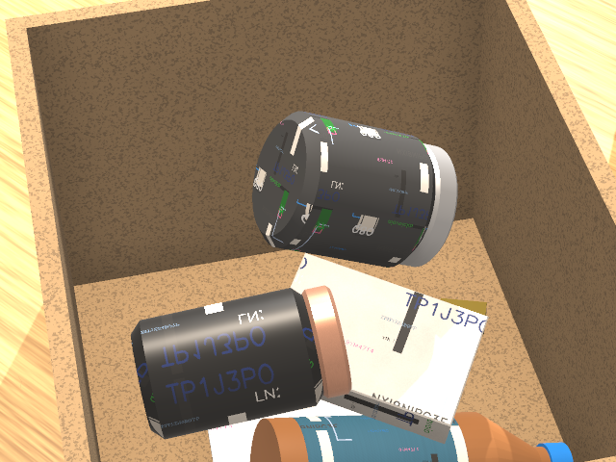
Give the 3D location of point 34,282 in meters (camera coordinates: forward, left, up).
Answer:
(1.161, 0.185, -0.035)

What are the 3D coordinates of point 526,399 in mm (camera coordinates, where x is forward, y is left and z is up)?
(1069, -136, -105)

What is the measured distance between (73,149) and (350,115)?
0.177 metres

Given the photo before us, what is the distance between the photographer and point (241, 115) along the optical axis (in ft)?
3.546

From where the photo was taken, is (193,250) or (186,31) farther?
(193,250)

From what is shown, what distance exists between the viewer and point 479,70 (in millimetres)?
1096

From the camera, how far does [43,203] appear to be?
35.18 inches

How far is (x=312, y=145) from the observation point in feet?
3.099

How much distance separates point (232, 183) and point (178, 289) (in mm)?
84

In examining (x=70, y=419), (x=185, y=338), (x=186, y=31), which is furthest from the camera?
(x=186, y=31)

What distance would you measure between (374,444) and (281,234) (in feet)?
0.417

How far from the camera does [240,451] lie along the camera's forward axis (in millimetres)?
1033

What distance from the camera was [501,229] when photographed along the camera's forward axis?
1110mm

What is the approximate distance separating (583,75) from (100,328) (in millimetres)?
426

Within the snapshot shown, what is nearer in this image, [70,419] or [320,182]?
[70,419]

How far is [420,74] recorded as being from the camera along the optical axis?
1.088 m

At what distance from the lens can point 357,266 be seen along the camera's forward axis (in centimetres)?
115.7
